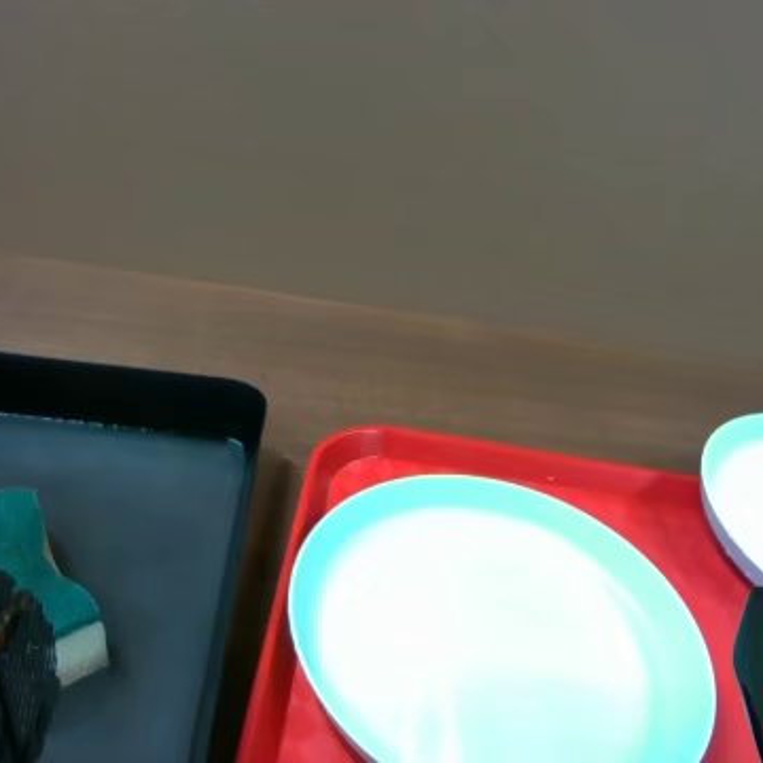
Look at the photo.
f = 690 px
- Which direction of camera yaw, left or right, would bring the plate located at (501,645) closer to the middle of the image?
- Right
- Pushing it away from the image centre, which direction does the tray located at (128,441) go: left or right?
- Left
